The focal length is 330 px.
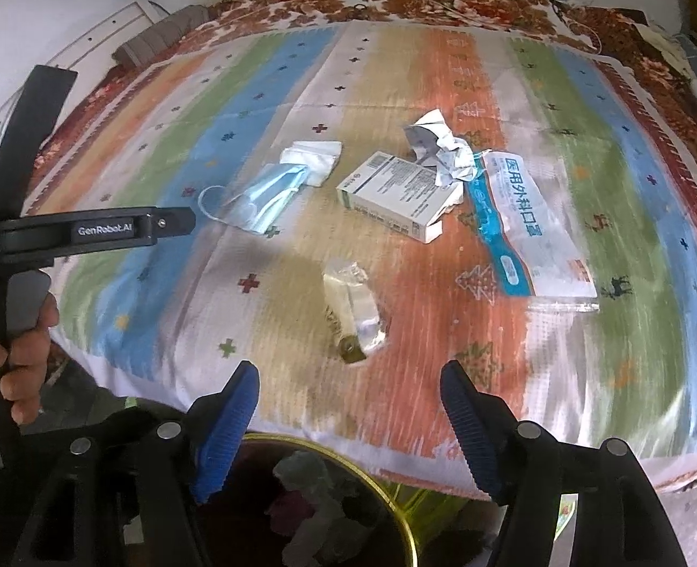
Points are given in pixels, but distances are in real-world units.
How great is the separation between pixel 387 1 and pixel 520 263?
907 mm

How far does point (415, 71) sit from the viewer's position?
451mm

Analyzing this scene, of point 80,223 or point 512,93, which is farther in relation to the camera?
point 512,93

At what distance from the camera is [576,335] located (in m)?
0.223

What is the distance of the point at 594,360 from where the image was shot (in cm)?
21.0

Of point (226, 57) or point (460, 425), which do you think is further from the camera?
point (226, 57)

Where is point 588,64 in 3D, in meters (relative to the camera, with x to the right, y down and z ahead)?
(0.542, -0.495, 0.466)

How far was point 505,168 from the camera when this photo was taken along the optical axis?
29.7 cm

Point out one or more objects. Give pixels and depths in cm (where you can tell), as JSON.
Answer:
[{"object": "crumpled paper", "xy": [438, 151], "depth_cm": 27.7}, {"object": "crinkled clear wrapper", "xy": [352, 310]}, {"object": "dark trash bin", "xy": [409, 546], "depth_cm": 20.0}]

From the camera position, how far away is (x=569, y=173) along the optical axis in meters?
0.310

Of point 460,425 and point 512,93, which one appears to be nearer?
point 460,425

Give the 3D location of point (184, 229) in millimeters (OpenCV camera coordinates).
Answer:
(-105, -35, 192)

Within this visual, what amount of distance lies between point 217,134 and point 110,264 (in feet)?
0.800

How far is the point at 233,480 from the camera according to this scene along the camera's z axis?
34.4 centimetres

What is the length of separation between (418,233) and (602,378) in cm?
20.3

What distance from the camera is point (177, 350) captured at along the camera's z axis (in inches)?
10.28

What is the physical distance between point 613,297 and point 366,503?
389 millimetres

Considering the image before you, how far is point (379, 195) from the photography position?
0.287 metres
